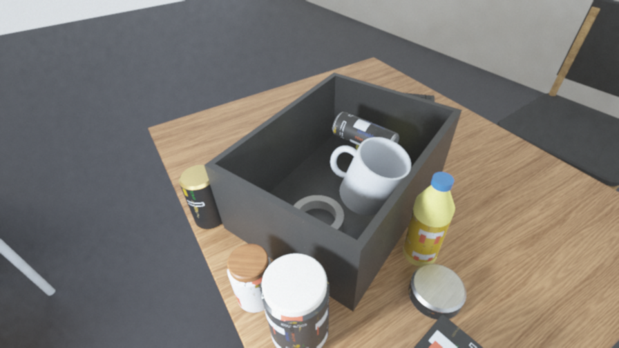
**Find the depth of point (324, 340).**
50cm

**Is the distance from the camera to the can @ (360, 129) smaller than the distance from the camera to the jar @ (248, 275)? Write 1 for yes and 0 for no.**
0

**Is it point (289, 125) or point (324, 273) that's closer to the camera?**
point (324, 273)

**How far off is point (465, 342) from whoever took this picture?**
44cm

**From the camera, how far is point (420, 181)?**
60cm

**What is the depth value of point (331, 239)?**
46cm

